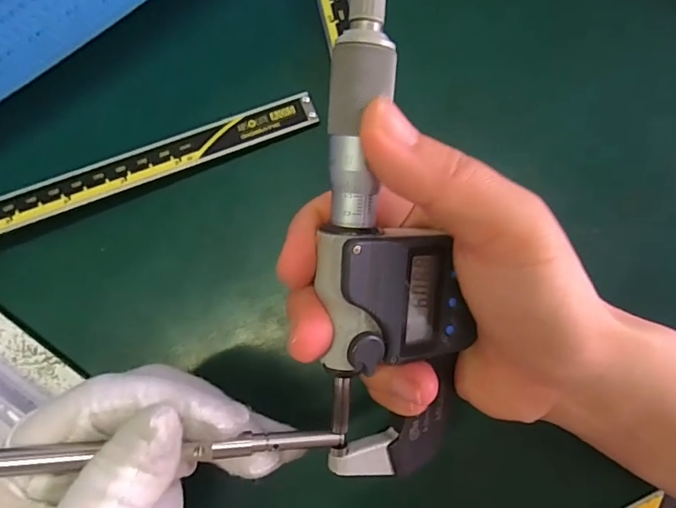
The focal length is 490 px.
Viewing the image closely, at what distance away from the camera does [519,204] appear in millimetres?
130

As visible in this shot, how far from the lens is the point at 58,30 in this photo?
0.23 meters

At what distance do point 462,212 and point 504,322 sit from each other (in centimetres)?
3.6

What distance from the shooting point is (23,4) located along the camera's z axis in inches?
8.28

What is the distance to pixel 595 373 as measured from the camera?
0.467ft

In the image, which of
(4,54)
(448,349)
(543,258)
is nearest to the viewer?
(543,258)

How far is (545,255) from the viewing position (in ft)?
0.43

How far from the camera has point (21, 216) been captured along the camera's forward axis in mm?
236

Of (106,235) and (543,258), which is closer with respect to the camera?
(543,258)

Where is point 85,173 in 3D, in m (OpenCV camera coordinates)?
(-0.113, -0.036, 0.237)

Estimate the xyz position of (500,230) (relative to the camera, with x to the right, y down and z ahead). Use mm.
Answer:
(45, -6, 130)

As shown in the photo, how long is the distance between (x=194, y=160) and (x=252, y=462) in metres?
0.14

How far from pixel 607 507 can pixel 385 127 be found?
212 mm

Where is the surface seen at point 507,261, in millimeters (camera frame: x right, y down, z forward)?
(48, 3, 133)

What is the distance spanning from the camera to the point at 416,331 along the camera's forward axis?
0.16 metres

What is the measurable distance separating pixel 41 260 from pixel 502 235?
22.2 cm

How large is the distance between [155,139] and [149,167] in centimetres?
1.5

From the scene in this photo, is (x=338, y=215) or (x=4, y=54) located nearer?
(x=338, y=215)

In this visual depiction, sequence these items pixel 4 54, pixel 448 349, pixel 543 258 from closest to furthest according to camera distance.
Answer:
pixel 543 258, pixel 448 349, pixel 4 54

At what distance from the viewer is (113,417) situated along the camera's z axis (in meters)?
0.15

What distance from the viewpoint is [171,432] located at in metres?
0.14
